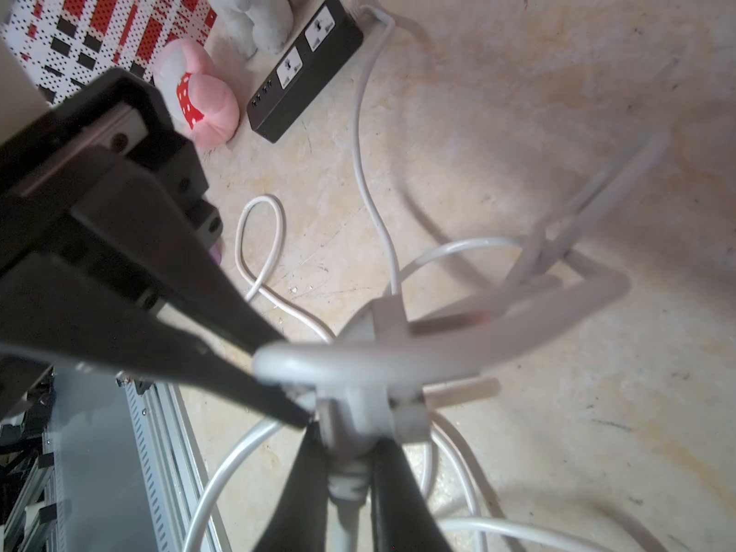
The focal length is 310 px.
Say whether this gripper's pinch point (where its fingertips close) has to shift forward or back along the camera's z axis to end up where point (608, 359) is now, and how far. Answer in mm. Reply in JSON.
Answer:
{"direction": "forward", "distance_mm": 96}

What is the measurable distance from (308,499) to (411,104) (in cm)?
29.9

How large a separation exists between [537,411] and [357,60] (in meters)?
0.35

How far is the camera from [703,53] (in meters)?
0.19

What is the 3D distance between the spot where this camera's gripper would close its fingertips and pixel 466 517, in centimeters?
15.6

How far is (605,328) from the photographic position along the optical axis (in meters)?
0.19

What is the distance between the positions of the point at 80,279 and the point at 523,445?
0.24 meters

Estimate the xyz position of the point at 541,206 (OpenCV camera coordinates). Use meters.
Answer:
(0.118, -0.044, 0.221)

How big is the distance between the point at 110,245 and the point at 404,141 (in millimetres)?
258

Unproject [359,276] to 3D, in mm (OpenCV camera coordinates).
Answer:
(-8, 0, 292)

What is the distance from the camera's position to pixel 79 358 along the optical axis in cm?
6.6

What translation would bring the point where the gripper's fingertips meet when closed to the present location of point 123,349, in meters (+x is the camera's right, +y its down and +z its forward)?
(-0.052, -0.033, -0.026)

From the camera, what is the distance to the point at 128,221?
7.5 centimetres

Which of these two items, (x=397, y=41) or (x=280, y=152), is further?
(x=280, y=152)

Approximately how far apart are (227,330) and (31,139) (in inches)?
2.70

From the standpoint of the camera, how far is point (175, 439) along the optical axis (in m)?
0.41

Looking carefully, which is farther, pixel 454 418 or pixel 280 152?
pixel 280 152

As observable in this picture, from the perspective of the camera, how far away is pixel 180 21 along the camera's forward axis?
21.61 inches

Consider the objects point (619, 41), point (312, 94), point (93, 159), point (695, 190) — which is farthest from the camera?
point (312, 94)

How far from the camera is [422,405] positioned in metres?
0.08

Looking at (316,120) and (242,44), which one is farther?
(242,44)

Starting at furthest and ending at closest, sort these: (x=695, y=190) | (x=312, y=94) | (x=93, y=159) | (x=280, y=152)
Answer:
1. (x=280, y=152)
2. (x=312, y=94)
3. (x=695, y=190)
4. (x=93, y=159)

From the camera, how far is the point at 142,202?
7.8 centimetres

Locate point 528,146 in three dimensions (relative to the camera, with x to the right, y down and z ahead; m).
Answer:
(0.115, -0.087, 0.230)

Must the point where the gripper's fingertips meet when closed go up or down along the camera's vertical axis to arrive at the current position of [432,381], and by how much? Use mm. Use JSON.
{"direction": "up", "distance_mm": 26}

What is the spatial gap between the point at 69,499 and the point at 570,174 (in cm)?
96.4

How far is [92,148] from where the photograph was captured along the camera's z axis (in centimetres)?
7.8
